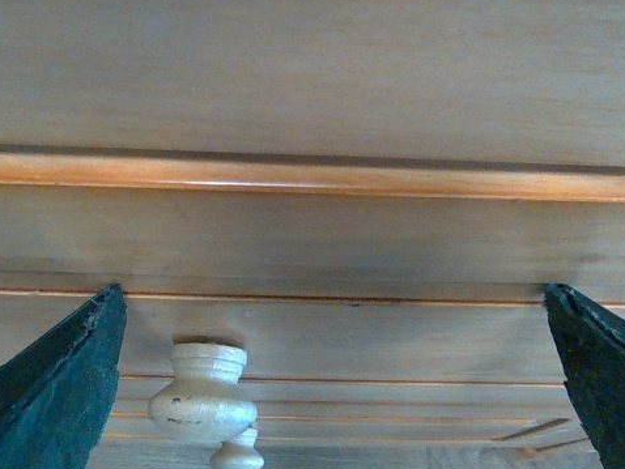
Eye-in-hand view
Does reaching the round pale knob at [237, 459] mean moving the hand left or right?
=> Left
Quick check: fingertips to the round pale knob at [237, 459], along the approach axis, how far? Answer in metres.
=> About 0.065 meters
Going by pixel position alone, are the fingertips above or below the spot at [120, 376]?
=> Above
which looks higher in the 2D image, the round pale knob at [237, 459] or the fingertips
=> The fingertips
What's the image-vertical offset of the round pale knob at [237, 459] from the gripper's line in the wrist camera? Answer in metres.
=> 0.162 meters down
